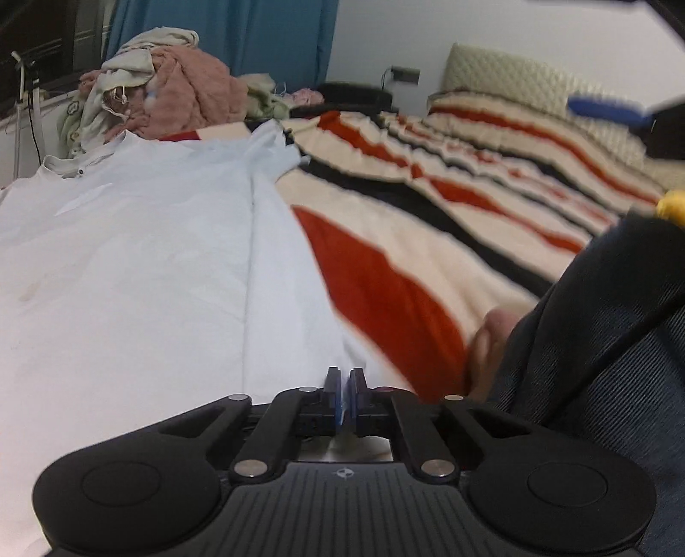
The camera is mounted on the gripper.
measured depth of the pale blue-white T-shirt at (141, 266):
21.6 centimeters
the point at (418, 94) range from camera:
145.5 centimeters
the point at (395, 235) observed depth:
32.9 centimeters
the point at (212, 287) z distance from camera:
22.1 centimeters
